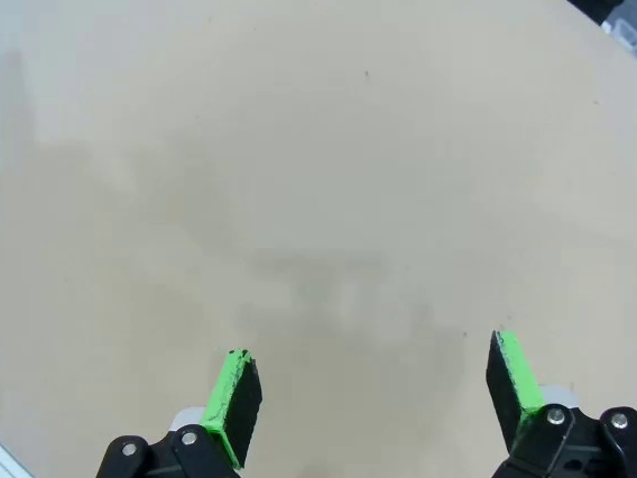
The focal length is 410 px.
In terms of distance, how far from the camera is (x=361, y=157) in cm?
26.7

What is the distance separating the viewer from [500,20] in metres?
0.286

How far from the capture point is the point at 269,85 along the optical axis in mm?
278

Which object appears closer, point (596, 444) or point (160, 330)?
point (596, 444)

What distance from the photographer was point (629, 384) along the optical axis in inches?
9.34

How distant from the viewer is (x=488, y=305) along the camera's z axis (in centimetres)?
24.9

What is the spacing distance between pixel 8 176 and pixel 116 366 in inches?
7.41

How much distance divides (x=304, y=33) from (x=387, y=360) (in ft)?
0.794

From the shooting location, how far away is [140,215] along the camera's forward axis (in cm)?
26.4

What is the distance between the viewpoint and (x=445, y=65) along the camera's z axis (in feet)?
0.910

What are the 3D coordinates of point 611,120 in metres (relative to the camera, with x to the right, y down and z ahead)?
(0.246, -0.103, 0.273)

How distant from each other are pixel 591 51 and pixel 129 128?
0.393 meters

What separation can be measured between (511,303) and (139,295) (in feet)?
0.814

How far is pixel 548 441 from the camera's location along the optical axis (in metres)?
0.076

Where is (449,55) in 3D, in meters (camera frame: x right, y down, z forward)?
(0.098, -0.140, 0.279)

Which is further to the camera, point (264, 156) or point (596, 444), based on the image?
point (264, 156)

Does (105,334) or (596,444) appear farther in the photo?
(105,334)

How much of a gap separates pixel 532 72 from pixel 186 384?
34.3 cm

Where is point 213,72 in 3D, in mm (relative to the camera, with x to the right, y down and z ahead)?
(-78, -124, 282)

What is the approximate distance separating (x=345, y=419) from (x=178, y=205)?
0.177 m

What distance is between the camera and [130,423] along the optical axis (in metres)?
0.239
